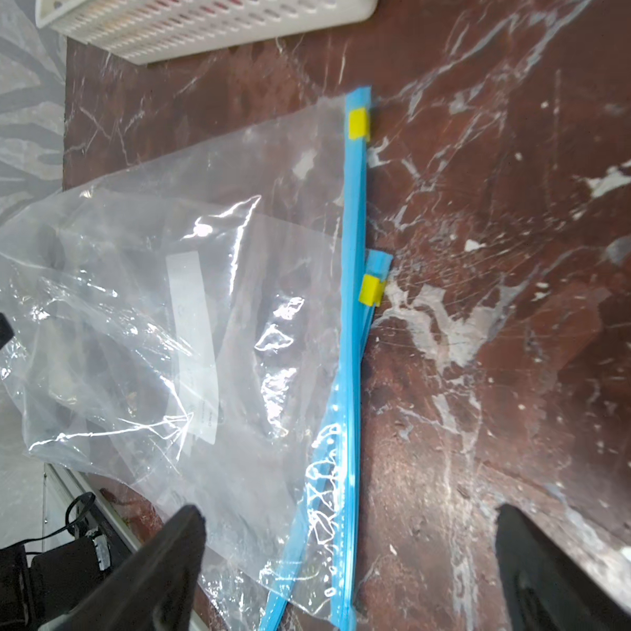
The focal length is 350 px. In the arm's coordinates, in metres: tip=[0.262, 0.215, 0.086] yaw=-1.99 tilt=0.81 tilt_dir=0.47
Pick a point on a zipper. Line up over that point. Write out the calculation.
Zipper: at (356, 327)
Going straight down, the gripper lands at: (463, 443)
Offset right in the picture ≈ -0.054 m
Offset up in the picture ≈ 0.047 m
Picture right, in the arm's axes = (cos(yaw), sin(yaw)) = (cos(-1.99), sin(-1.99)) = (-0.407, -0.913)
Picture up, in the arm's axes = (-sin(yaw), cos(yaw)) = (0.913, -0.407)
Move = offset right × picture right + offset up × picture up = -0.054 × (-0.407, -0.913) + 0.047 × (0.913, -0.407) = (0.065, 0.030) m
Target = tip + move = (0.262, 0.215) + (0.065, 0.030) = (0.327, 0.245) m
Distance to move = √(0.065² + 0.030²) = 0.072 m
Lined up already (within 0.02 m)? 0.072 ≥ 0.02, so no
